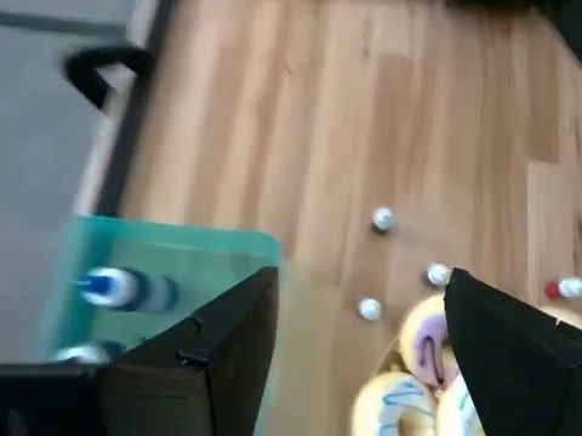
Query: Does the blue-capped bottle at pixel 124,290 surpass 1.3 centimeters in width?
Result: Yes.
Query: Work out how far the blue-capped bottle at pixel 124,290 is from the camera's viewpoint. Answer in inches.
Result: Depth: 11.3 inches.
